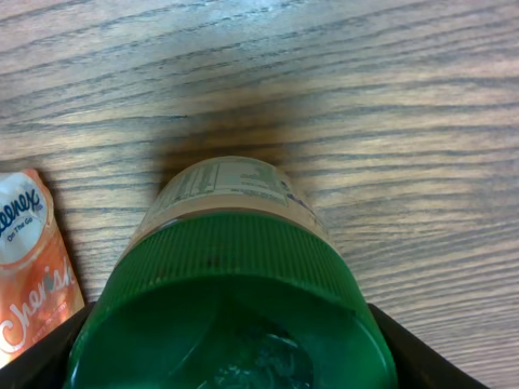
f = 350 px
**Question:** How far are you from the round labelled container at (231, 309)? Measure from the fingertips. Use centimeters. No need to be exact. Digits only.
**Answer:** 4

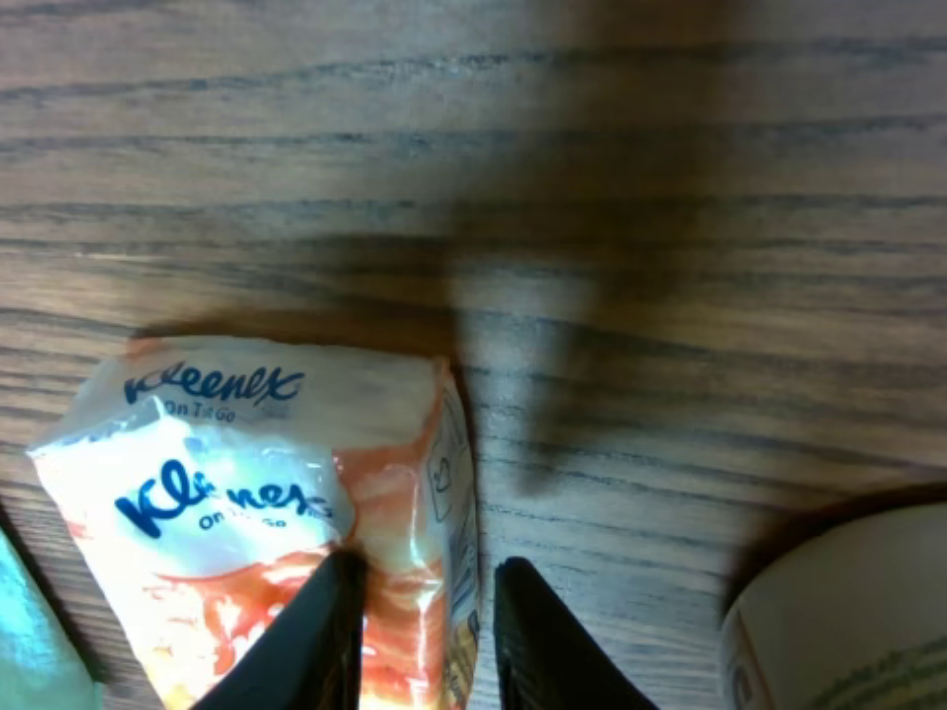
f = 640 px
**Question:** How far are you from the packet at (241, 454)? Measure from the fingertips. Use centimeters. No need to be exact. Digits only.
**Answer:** 3

